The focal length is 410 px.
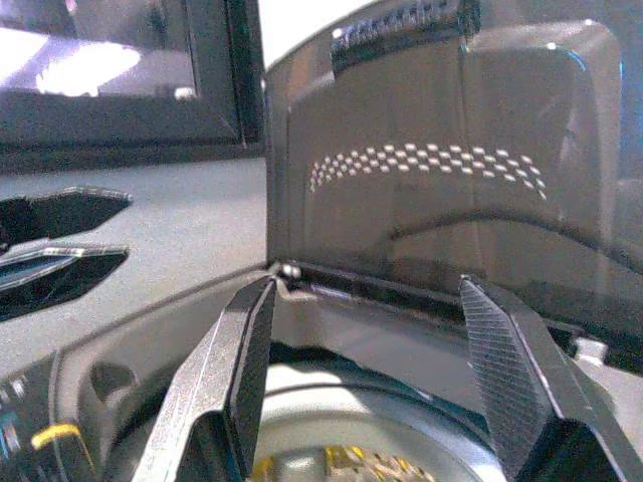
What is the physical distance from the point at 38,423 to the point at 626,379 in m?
0.430

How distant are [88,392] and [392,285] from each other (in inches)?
12.04

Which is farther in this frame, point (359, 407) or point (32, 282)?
point (359, 407)

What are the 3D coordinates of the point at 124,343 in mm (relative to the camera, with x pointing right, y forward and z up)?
(-205, 421, -110)

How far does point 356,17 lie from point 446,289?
274 mm

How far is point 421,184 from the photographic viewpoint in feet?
1.247

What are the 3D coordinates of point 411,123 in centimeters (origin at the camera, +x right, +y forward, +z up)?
(8.2, 36.8, 10.5)

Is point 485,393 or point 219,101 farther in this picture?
point 219,101

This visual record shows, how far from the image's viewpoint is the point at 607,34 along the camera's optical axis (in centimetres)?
25.8

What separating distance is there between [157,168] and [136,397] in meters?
0.332

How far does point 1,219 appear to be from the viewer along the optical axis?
210 mm

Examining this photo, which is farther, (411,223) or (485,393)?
(411,223)

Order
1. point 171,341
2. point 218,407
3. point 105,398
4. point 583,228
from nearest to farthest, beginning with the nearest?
1. point 218,407
2. point 583,228
3. point 105,398
4. point 171,341

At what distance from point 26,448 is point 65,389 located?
0.222ft

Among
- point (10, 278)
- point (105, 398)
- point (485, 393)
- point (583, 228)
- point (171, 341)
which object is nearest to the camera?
point (485, 393)

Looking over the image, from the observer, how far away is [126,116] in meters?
0.585

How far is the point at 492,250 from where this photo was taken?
34.6 cm

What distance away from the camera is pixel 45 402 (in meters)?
0.346

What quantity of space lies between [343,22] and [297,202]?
20.5cm

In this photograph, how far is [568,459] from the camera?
0.067 meters

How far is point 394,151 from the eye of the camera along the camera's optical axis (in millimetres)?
389

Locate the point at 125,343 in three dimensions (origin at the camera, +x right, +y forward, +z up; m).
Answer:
(-0.204, 0.422, -0.110)

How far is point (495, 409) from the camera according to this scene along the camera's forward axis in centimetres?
8.7
